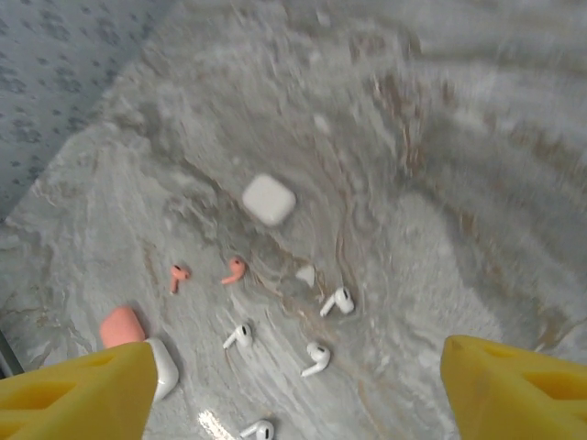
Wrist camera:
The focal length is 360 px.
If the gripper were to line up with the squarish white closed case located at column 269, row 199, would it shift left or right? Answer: left
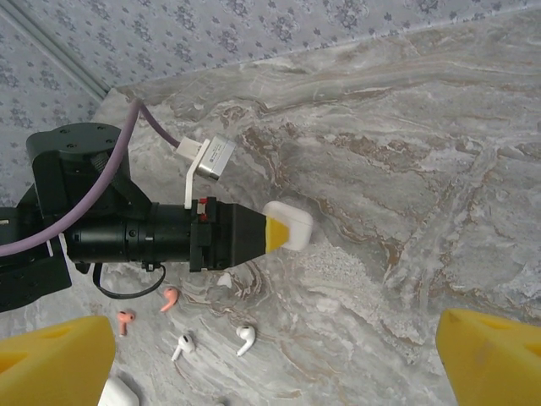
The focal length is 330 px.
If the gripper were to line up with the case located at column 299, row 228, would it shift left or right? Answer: right
